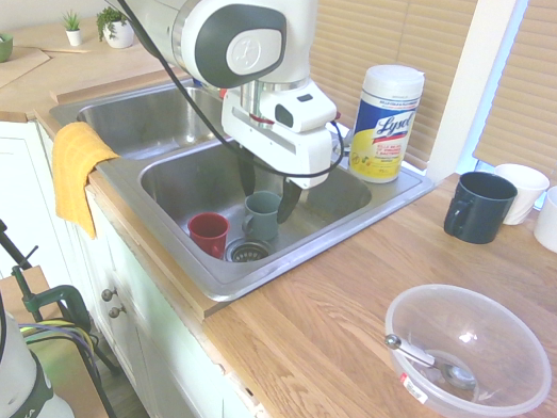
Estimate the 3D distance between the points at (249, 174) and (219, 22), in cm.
29.3
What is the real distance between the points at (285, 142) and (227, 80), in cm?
13.8
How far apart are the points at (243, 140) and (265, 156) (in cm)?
5.3
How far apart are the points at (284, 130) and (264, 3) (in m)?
0.148
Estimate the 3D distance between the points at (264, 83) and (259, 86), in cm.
0.8
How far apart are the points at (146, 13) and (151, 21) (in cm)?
1.1
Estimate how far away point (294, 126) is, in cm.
48.8
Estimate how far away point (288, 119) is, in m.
0.493
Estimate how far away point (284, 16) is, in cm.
43.4
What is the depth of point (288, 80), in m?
0.495
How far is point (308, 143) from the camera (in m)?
0.495
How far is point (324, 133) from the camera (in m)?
0.507
